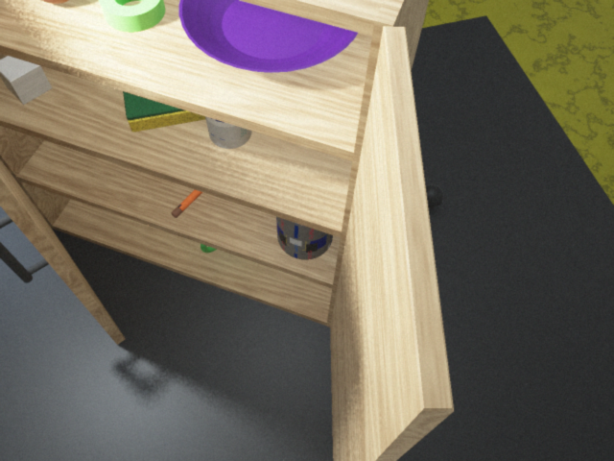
1. I'd like to know the distance between the surface at column 123, row 70 and the surface at column 179, row 240.
(1) 23.6cm (2) 13.5cm (3) 7.7cm (4) 41.4cm
(4)
2. Which is closer to the camera if you compare the surface at column 320, row 252 and the surface at column 123, row 70?
(1) the surface at column 320, row 252 (2) the surface at column 123, row 70
(2)
3. In the actual world, the cube at column 23, row 79 is how far from the surface at column 333, row 313?
(1) 30.3cm (2) 48.4cm
(2)
4. Quick one: depth of the cube at column 23, row 79?
(1) 65.0cm (2) 33.0cm (3) 16.8cm
(1)
